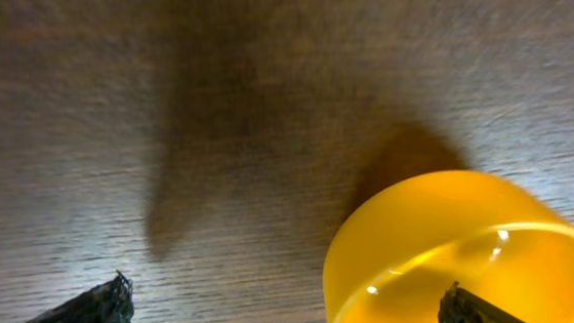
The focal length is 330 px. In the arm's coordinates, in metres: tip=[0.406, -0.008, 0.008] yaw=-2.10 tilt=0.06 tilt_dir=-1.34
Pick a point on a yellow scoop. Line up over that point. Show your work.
Yellow scoop: at (453, 226)
Going straight down, the gripper lands at: (287, 265)
Offset right in the picture ≈ 0.036 m
Offset up in the picture ≈ 0.031 m
Picture right, in the arm's axes = (cos(yaw), sin(yaw)) = (cos(-2.10), sin(-2.10)) = (-0.505, -0.863)
Picture up, in the arm's axes = (-sin(yaw), cos(yaw)) = (0.863, -0.505)
Move = offset right · picture right + offset up · picture up = 0.036 · (-0.505, -0.863) + 0.031 · (0.863, -0.505) = (0.009, -0.047) m
Goal = tip + move = (0.406, -0.008) + (0.009, -0.047) = (0.415, -0.055) m
Length of the move = √(0.009² + (-0.047)²) = 0.048 m
Already lined up (within 0.02 m)? 0.048 ≥ 0.02, so no
